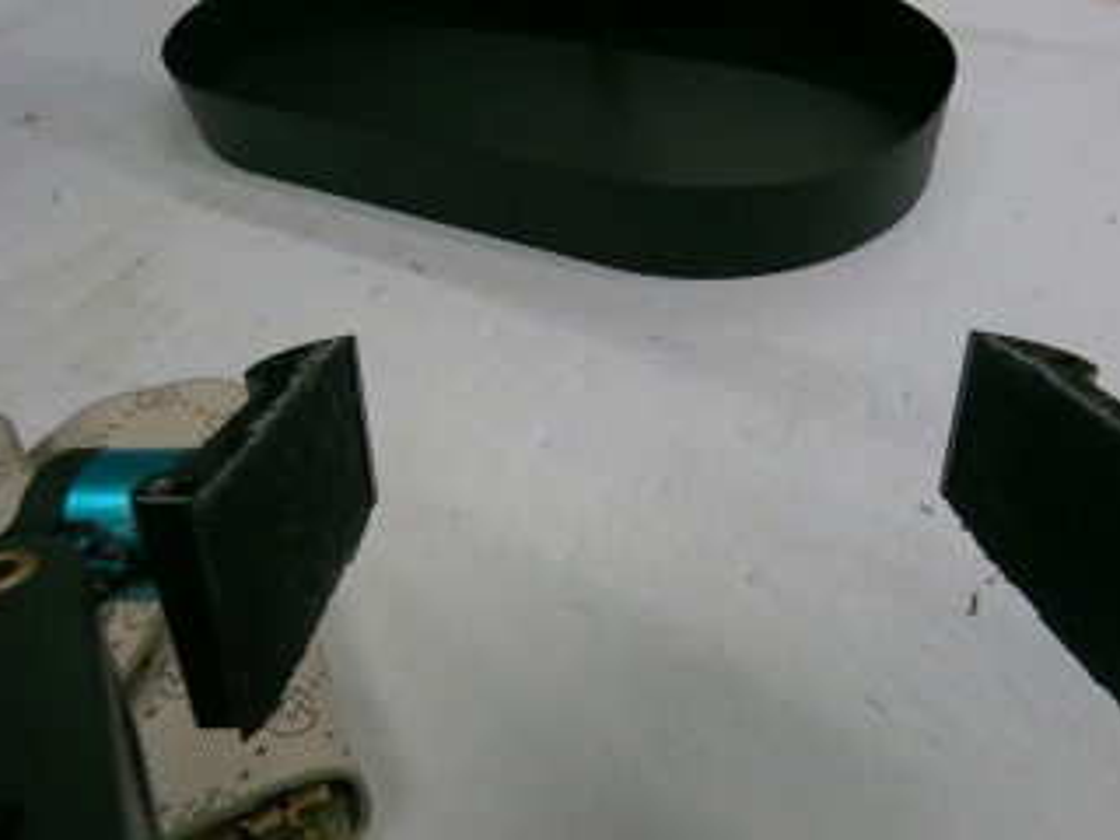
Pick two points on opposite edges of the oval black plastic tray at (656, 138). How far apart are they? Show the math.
Real size ≈ 24.5 cm
Edge pixels: (204, 138), (936, 138)
Size in the image = 936 − 204 = 732 px
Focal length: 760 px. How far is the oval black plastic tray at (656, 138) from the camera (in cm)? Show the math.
Depth = focal length × real size ÷ size in the image = 760 × 24.5 ÷ 732 = 25.4 cm
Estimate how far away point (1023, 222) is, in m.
0.223
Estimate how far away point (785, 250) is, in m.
0.209
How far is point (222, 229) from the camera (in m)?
0.253
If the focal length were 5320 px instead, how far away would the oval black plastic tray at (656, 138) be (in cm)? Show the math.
Depth = focal length × real size ÷ size in the image = 5320 × 24.5 ÷ 732 = 178.1 cm
